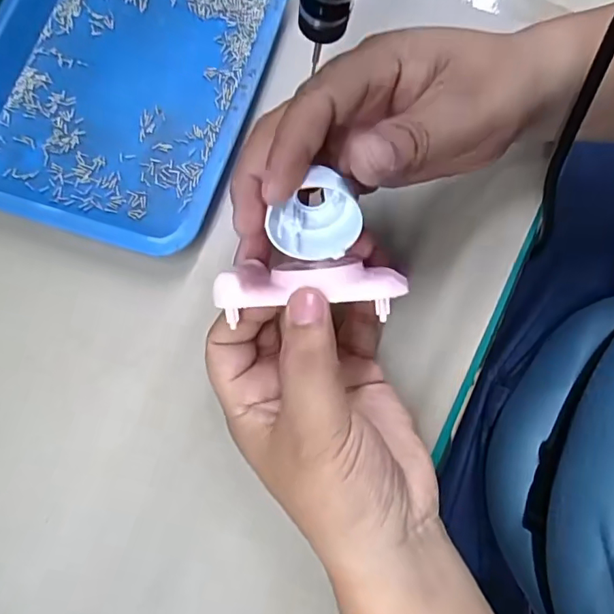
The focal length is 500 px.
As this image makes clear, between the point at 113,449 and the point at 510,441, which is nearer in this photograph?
the point at 113,449

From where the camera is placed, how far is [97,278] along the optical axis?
11.66 inches

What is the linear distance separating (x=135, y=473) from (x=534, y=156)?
11.82 inches

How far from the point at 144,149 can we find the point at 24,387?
0.526 ft

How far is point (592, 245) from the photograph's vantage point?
16.03 inches

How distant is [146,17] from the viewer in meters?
0.33

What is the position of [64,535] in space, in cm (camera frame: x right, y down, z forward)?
(-13.3, 12.5, 27.1)

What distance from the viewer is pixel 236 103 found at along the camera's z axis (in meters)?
0.29

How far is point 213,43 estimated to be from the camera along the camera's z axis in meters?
0.33

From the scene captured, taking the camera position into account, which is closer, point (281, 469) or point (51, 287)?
point (281, 469)

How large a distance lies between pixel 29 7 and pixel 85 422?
10.87 inches

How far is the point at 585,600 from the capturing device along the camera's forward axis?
0.26 m

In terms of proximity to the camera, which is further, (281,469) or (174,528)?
(174,528)

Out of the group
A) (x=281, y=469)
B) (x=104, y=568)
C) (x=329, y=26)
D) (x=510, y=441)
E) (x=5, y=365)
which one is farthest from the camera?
(x=510, y=441)

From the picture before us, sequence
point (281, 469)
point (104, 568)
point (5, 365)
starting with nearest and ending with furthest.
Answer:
point (281, 469)
point (104, 568)
point (5, 365)

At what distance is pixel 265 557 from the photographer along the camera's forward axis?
263 mm

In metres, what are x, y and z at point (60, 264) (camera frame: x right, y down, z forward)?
(-0.148, -0.026, 0.299)

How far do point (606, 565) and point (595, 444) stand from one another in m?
0.06

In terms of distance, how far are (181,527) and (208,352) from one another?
0.11m

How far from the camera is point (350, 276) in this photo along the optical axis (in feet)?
0.66

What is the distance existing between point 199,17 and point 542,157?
0.24 meters

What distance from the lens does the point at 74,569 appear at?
0.873ft

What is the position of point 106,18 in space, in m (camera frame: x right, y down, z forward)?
(-0.135, -0.194, 0.332)
